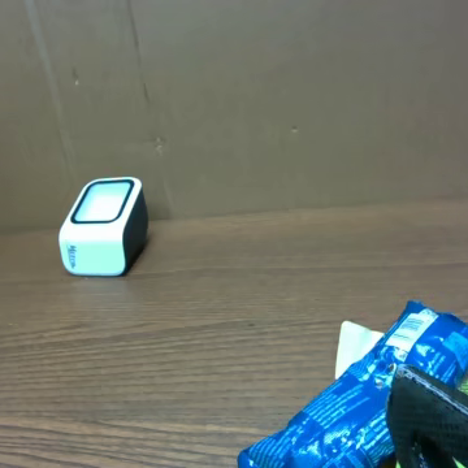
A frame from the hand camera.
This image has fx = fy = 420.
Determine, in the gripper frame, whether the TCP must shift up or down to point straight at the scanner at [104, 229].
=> Down.
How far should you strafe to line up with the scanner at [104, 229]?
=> 0.096 m to the left.
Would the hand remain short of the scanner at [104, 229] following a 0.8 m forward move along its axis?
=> No.
